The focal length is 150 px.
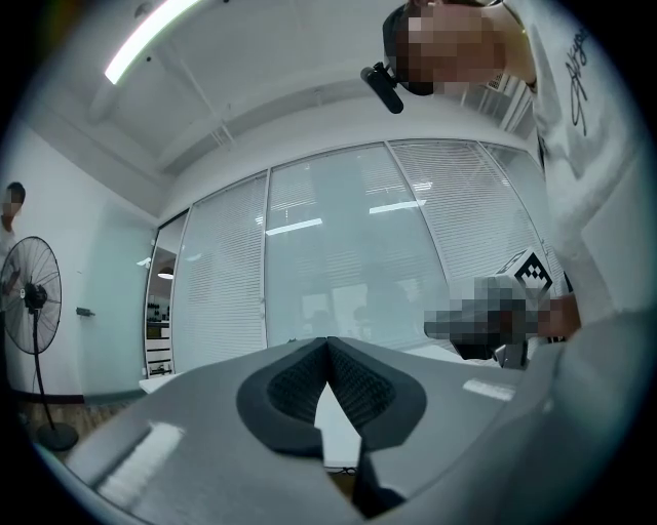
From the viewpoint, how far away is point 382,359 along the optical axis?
0.068 meters

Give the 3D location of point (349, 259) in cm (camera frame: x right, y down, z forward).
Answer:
(12.4, -1.1, 89.6)

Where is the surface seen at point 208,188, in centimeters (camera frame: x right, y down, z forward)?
(-140.0, -86.7, 145.1)

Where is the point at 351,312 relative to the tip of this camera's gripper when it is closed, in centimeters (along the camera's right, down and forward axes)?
(11.8, 22.1, 70.0)

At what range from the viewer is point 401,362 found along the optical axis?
63mm

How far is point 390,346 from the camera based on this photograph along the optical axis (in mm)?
718

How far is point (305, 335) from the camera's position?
81.8 centimetres

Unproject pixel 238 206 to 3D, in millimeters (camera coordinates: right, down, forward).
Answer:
(-817, -504, 1255)

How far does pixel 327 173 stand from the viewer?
1.136 meters

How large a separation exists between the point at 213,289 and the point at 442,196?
6.062 ft

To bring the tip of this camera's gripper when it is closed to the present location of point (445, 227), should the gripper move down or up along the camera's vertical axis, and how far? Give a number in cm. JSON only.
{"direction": "up", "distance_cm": 27.3}

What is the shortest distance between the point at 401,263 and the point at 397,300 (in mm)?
215

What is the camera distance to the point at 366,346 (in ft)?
0.298

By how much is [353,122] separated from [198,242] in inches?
79.69

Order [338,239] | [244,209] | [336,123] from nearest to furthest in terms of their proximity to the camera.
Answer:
[338,239] → [244,209] → [336,123]

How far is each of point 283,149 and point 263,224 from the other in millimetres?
929

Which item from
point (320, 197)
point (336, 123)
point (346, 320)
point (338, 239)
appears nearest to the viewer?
point (346, 320)

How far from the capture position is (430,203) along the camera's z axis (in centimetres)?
90.0

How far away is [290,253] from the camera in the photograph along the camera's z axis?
986 millimetres

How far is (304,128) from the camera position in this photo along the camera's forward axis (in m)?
1.435

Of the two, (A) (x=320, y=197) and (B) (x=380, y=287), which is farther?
(A) (x=320, y=197)

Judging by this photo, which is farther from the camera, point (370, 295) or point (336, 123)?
point (336, 123)

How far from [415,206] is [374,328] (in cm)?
80.6

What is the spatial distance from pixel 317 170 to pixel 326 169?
0.078 metres

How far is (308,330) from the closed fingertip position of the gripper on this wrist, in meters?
0.799

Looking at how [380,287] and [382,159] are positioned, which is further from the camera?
[382,159]

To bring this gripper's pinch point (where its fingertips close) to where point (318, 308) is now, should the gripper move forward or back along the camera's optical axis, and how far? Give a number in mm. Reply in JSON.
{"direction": "forward", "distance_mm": 741}
